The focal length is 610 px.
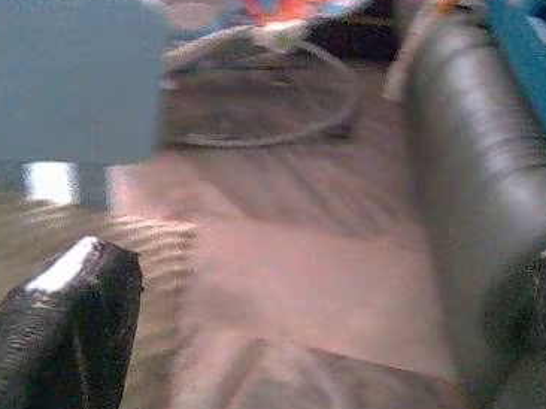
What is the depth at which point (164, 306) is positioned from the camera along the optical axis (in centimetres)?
61.9

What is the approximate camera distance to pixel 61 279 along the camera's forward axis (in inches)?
3.10

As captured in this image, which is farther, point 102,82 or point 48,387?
point 102,82

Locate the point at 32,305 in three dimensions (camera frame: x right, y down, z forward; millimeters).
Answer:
(-29, 12, 73)

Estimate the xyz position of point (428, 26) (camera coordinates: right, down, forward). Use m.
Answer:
(0.328, -0.372, 1.280)

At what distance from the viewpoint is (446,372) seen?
1.069 metres

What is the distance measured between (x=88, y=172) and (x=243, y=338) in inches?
19.94

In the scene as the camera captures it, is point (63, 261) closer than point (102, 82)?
Yes

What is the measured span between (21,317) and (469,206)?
861 mm

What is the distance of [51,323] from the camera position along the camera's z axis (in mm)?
71

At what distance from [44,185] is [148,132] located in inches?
5.73

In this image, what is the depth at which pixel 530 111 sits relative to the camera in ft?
2.956

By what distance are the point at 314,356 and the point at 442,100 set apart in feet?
1.674

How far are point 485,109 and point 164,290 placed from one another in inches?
23.20

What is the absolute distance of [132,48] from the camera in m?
0.647

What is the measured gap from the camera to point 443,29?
1.230m

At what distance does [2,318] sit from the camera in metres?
0.071

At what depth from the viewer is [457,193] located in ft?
3.004

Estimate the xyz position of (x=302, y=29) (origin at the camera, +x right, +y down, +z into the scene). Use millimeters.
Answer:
(69, -408, 1440)

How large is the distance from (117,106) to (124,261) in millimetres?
612
